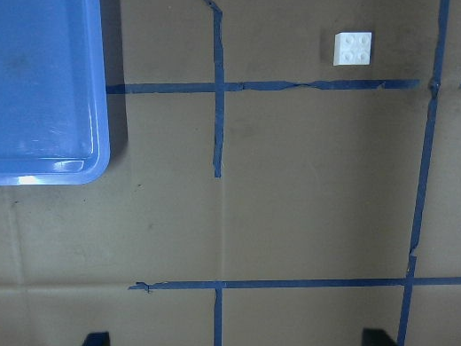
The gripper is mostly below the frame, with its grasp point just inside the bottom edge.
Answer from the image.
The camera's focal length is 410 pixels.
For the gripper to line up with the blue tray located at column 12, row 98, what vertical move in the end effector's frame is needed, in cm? up 13.3 centimeters
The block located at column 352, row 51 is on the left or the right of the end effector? right
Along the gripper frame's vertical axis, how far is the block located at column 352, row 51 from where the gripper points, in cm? up 17.8 centimeters
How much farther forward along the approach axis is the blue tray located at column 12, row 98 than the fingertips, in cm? about 30.7 centimeters
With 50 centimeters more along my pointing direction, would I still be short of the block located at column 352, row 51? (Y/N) N
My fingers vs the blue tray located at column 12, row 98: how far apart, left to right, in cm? left 22.4 centimeters
